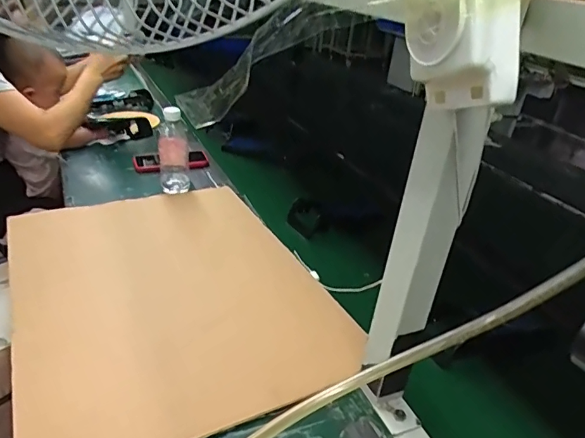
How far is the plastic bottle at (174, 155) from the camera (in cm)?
91.1
